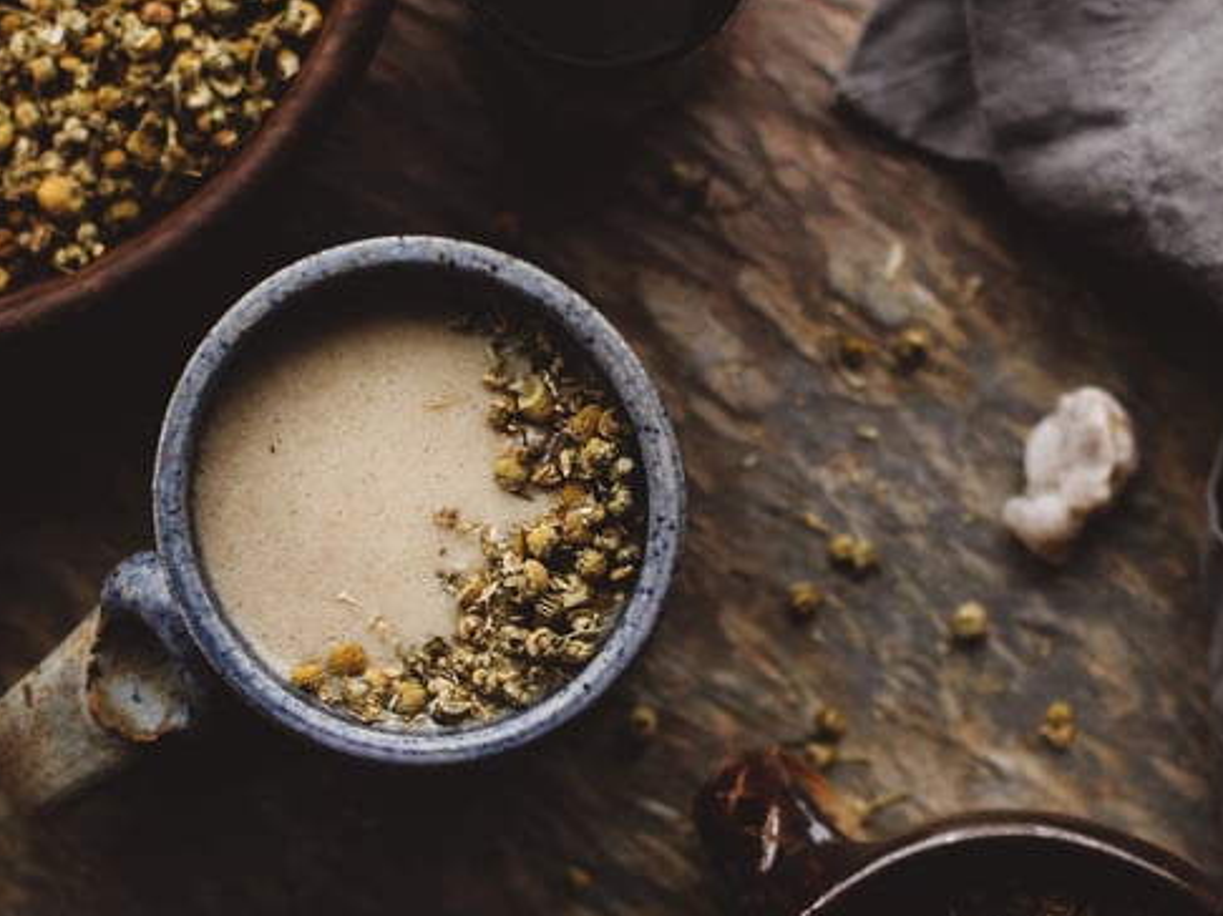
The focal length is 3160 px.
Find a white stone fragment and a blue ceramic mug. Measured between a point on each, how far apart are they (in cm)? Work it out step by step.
White stone fragment: at (1070, 471), depth: about 58.0 cm
Blue ceramic mug: at (195, 602), depth: about 52.2 cm
Difference across the image: about 15.4 cm
Depth difference = 58.0 - 52.2 = 5.8 cm
Straight-line distance = sqrt(difference across the image^2 + depth difference^2) = sqrt(15.4^2 + 5.8^2) = 16.5 cm
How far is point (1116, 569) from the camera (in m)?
0.59
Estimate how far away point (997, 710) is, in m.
0.59
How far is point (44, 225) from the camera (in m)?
0.54
